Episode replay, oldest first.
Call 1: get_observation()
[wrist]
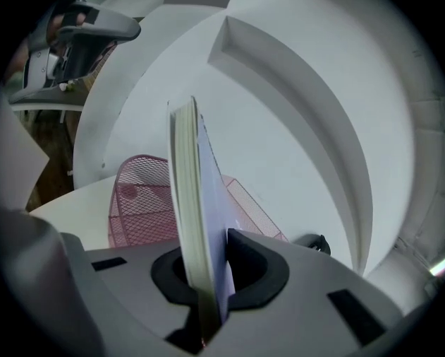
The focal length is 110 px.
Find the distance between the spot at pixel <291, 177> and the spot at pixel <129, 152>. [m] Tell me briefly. Close to 0.747 m.
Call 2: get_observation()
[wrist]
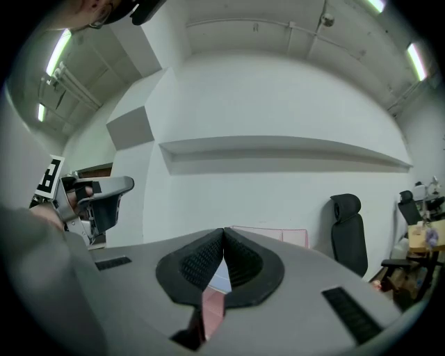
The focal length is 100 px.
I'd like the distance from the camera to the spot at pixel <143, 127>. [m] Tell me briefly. Approximately 0.478 m.
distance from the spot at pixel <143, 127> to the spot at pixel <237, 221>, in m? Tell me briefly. Around 0.761 m, point to point.
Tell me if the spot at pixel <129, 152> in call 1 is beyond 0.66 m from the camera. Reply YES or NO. NO
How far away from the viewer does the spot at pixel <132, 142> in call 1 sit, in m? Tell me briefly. About 0.373 m from the camera.
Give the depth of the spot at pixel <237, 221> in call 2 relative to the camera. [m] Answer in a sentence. The spot at pixel <237, 221> in call 2 sits about 0.562 m away.
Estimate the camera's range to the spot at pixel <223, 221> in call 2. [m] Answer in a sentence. I'd say 0.570 m.
